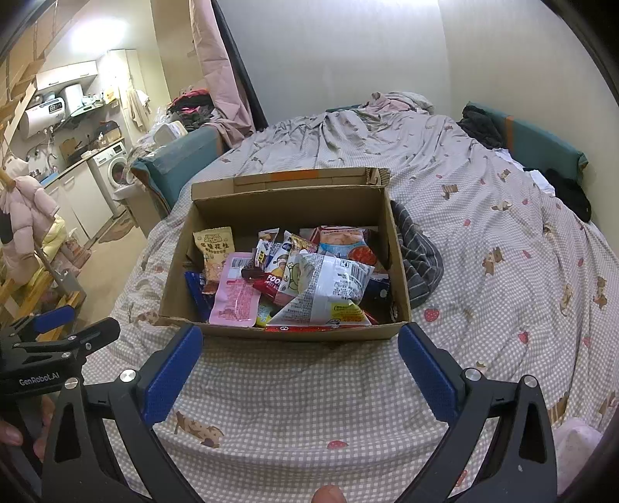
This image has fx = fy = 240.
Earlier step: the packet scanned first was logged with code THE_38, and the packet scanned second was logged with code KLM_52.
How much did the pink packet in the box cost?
The photo can't tell us what the pink packet cost.
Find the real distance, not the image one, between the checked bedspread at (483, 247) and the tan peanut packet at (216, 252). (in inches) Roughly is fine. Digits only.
17
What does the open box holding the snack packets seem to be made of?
Brown cardboard
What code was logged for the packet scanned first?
The packet scanned first was logged with code THE_38.
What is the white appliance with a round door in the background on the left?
It looks like a front-loading washing machine.
